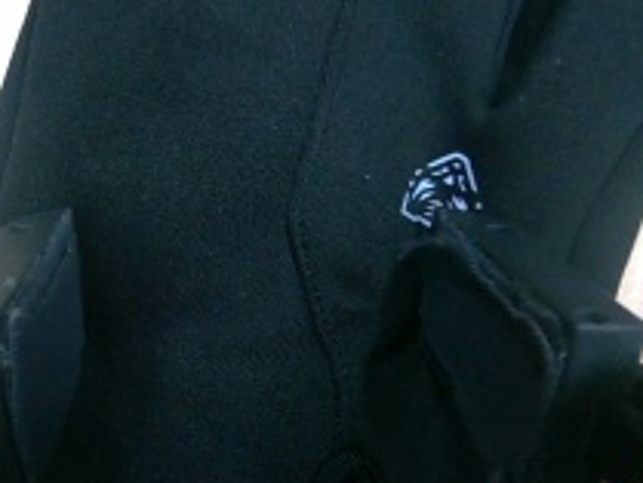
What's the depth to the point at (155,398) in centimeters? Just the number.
9

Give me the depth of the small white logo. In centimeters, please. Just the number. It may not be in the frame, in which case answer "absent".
11

